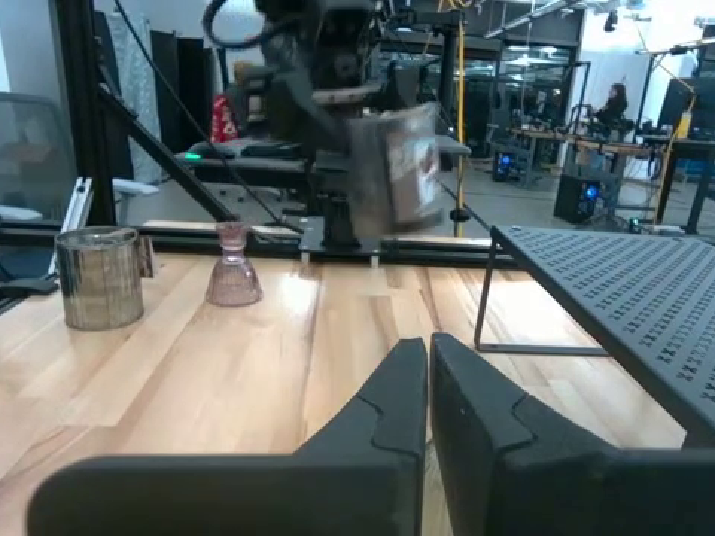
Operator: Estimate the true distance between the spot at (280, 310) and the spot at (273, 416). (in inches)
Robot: 7.8 in
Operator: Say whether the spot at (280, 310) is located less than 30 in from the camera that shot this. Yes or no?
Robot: Yes
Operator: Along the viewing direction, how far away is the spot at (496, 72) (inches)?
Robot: 160.5 in
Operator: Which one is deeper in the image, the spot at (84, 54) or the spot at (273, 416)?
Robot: The spot at (84, 54)
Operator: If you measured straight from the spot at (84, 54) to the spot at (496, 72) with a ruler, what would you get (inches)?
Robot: 157.5 in
